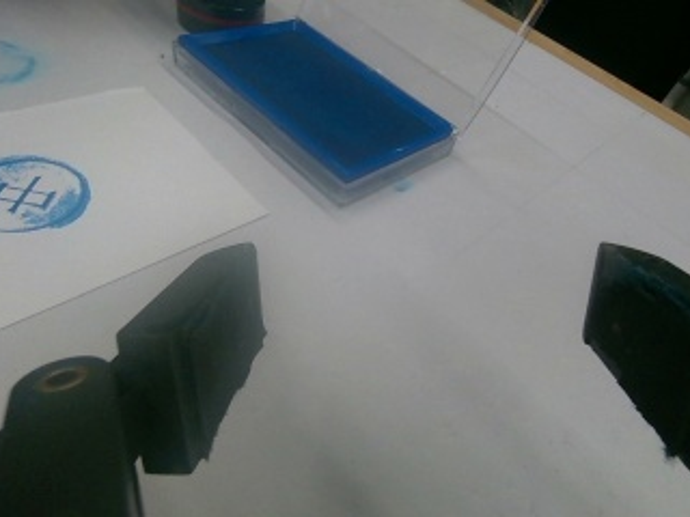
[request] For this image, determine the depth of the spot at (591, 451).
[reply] The depth is 15.6 centimetres.
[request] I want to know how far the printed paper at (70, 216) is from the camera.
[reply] The printed paper at (70, 216) sits about 18.3 centimetres away.
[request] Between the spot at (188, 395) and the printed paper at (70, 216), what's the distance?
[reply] Approximately 14.3 centimetres.
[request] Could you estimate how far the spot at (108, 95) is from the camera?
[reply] 23.6 centimetres.
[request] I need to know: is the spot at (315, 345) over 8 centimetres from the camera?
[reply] Yes.
